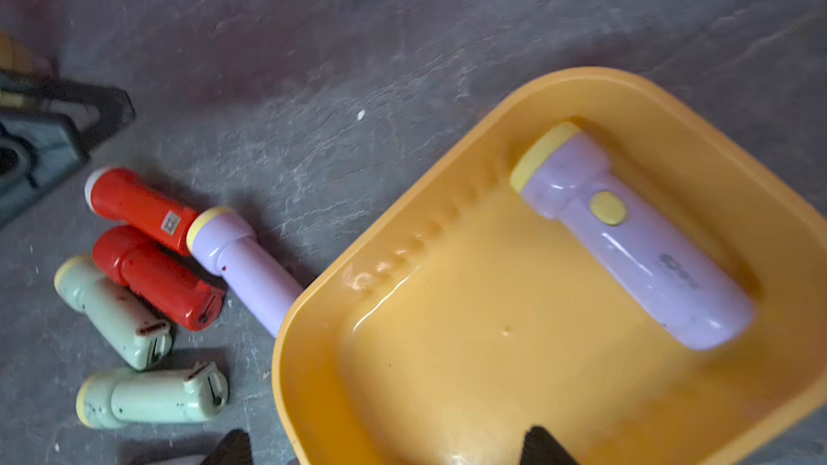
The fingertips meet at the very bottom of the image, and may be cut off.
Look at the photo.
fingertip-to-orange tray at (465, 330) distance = 161 mm.
